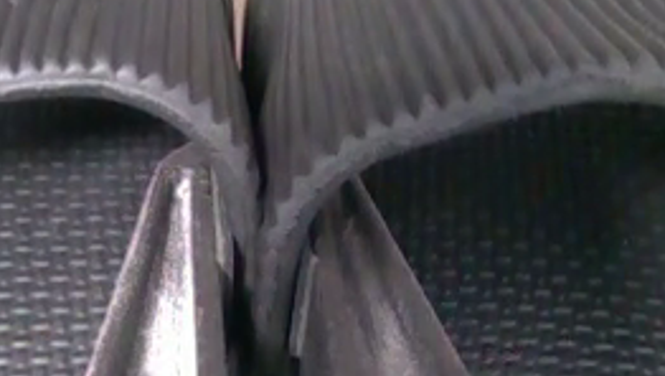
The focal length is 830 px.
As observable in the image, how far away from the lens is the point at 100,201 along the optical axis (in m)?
0.15

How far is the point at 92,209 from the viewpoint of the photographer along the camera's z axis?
0.14 meters

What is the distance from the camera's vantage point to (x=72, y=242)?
137 mm

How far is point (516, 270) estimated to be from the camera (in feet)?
0.49

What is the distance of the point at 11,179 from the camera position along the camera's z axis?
14.2cm
